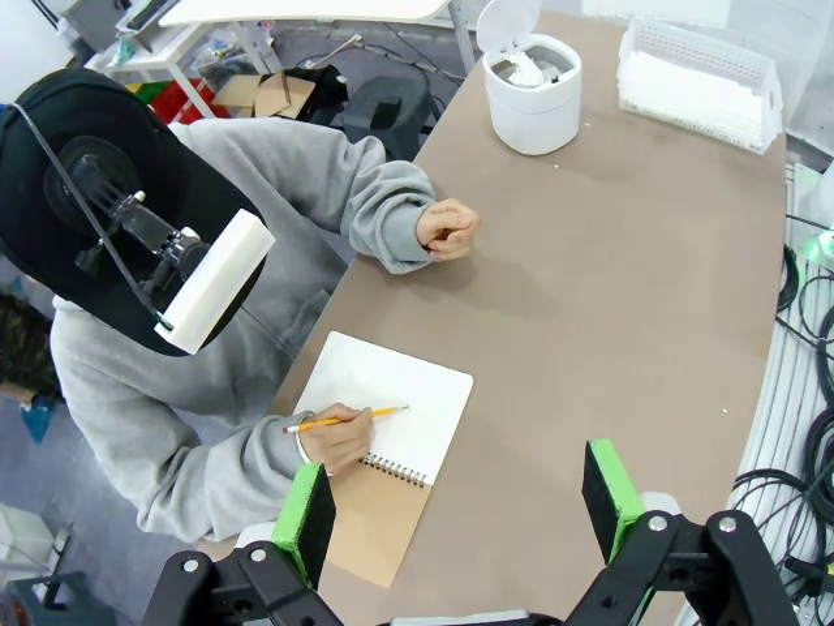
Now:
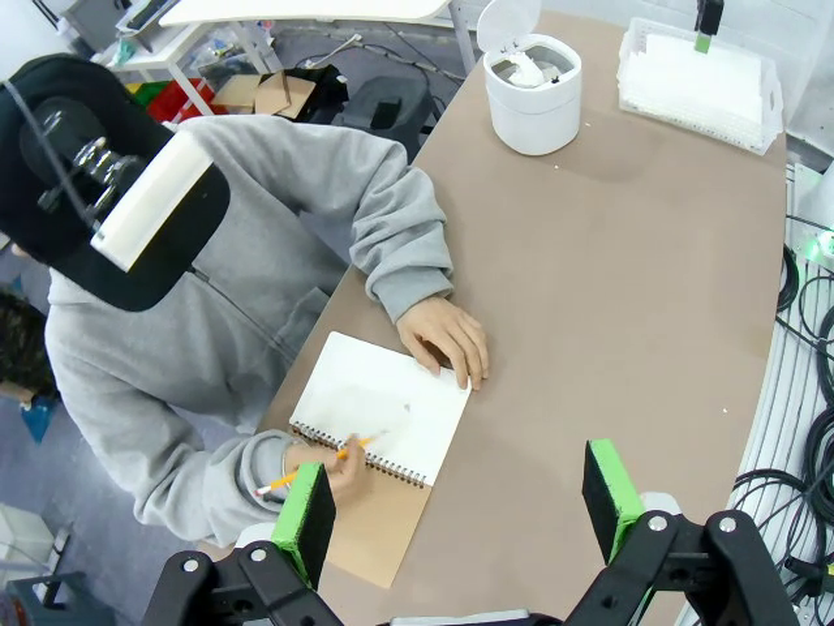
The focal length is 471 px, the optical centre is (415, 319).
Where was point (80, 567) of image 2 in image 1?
[80, 568]
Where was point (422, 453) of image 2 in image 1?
[422, 452]
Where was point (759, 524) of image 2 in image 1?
[758, 524]
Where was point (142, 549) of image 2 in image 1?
[142, 550]
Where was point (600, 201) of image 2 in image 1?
[599, 201]
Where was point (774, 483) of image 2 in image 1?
[774, 482]
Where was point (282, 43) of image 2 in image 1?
[282, 43]
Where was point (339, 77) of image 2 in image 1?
[339, 77]
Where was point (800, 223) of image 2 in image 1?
[801, 223]
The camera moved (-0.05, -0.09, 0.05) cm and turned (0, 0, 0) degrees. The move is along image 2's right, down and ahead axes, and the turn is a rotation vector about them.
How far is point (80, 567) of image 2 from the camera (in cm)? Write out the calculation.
Match in image 1: (80, 568)
Lens distortion: too large to triangulate
Depth by eye ≈ 149.9 cm
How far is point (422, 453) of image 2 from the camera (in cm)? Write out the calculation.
Match in image 1: (422, 452)
Lens distortion: small
Corrected for the turn = (422, 452) rotated by (0, 0, 0) degrees = (422, 452)
Shift in y = 452 - 453 = -1 px, too small to triangulate
Depth by eye ≈ 55.0 cm
